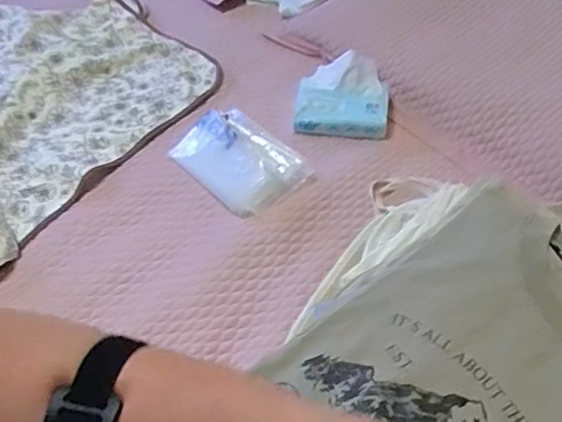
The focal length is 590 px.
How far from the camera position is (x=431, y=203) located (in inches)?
28.95

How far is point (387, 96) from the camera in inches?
35.15

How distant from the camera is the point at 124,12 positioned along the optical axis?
107.0 centimetres

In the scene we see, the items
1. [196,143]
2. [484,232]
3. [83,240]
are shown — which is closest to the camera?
[484,232]

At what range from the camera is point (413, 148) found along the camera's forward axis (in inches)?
33.90

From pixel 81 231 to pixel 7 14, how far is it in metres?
0.511

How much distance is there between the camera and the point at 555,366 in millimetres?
511

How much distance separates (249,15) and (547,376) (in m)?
0.852

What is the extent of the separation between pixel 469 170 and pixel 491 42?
0.226 m

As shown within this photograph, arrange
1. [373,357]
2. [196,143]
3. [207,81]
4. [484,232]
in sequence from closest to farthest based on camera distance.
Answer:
[373,357], [484,232], [196,143], [207,81]

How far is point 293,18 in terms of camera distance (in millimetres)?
1065

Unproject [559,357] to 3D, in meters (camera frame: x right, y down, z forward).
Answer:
(0.242, 0.128, 0.515)

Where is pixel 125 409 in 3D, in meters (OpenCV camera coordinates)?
(-0.075, 0.095, 0.285)

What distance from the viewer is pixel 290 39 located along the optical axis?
3.429 ft

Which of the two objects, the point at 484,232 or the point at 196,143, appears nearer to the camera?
the point at 484,232

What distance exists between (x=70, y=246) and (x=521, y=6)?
2.603 ft

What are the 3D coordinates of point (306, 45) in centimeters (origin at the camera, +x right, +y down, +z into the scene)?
(4.4, -28.7, 103.1)

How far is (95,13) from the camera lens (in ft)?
3.497

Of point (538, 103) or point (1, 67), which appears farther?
point (1, 67)

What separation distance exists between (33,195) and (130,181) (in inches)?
4.94

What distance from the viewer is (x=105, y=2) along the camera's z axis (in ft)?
3.523

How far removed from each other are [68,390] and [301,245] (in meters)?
0.462
